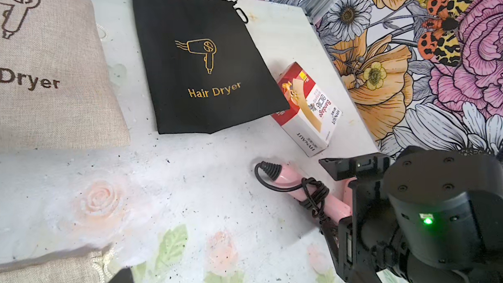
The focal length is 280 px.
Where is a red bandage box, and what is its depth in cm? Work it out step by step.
Location: (310, 119)
Endpoints: (278, 82), (329, 139)
Size in the image = √((329 − 278)² + (139 − 82)²) = 76 px
Real size ≈ 12.9 cm
Depth = focal length × real size ÷ size in the image = 280 × 12.9 ÷ 76 = 47.5 cm
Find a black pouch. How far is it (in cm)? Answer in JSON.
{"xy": [214, 89], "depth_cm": 44.3}
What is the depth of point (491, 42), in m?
0.53
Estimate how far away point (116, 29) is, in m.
0.40
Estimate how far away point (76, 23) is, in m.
0.30
